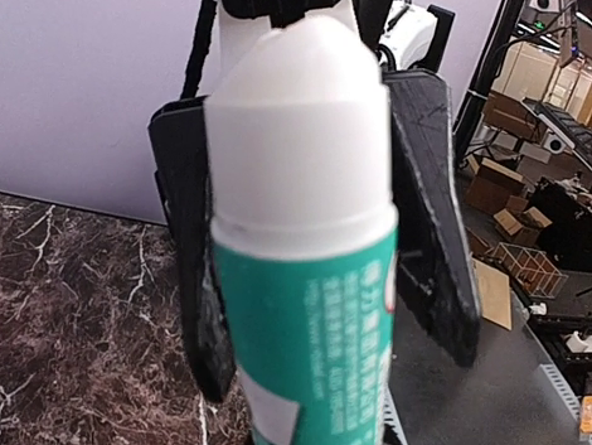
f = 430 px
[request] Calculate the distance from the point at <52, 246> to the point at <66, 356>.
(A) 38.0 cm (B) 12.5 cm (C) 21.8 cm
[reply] C
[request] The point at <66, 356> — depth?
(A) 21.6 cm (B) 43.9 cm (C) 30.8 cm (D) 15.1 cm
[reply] B
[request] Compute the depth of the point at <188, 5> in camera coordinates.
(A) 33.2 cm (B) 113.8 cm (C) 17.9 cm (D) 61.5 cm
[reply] D
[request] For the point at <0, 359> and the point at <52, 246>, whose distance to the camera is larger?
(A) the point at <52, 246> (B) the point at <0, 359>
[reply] A
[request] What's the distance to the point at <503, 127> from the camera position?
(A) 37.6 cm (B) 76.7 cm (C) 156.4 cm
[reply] B
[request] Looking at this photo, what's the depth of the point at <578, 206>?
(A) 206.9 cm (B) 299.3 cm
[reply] B
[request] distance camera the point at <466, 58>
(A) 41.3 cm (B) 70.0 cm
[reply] B
